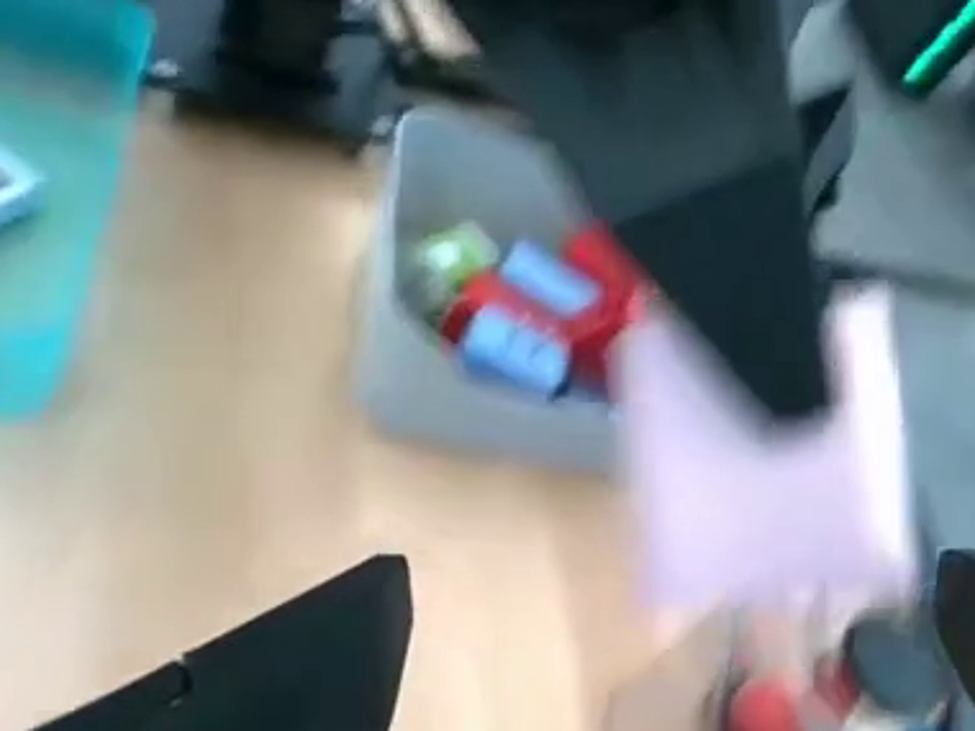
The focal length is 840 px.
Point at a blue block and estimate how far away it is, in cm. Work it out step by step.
Location: (537, 273)
Endpoints: (508, 255), (590, 307)
Size in pixels = √((590 - 508)² + (307 - 255)²) = 97 px
True size ≈ 4.8 cm
Depth = focal length · true size / size in pixels = 840 · 4.8 / 97 = 41.6 cm
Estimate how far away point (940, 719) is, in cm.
34.8
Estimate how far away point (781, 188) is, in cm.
11.3
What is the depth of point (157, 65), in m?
0.397
